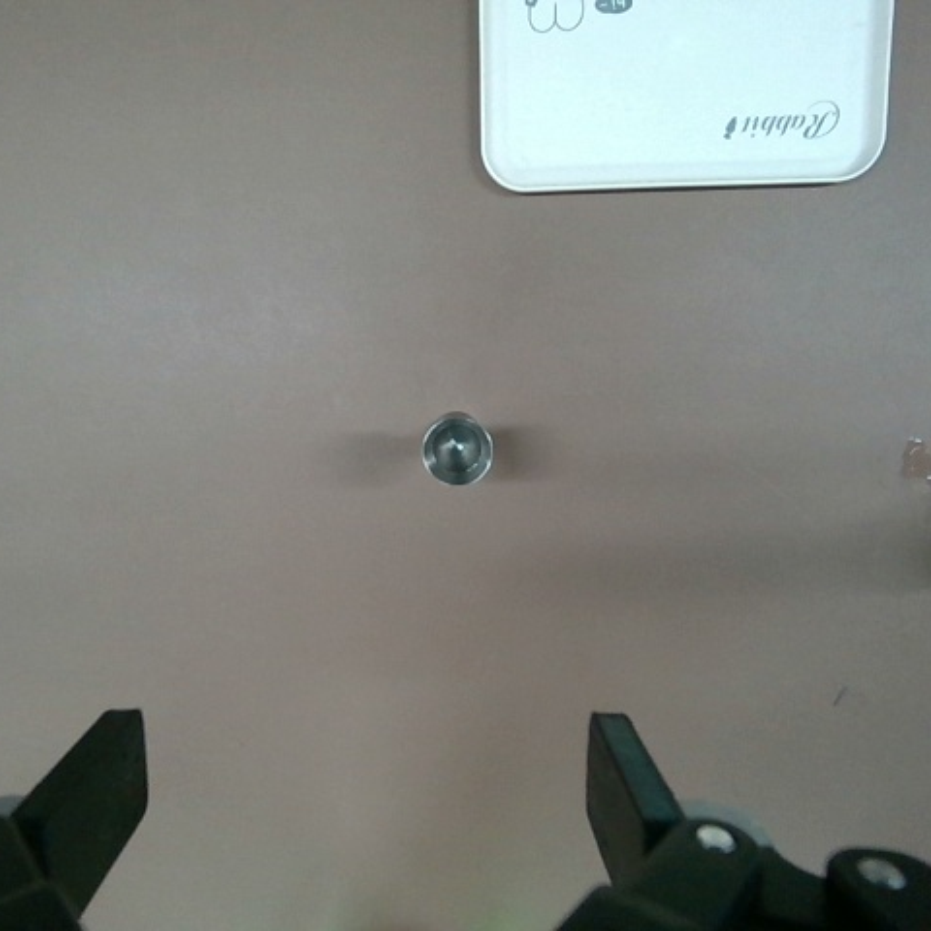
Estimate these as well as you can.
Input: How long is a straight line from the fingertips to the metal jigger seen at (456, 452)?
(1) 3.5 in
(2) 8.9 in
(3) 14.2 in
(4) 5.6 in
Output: 3
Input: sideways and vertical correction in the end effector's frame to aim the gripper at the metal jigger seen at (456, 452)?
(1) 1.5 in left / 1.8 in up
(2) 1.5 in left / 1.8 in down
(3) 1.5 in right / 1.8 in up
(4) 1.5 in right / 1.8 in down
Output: 3
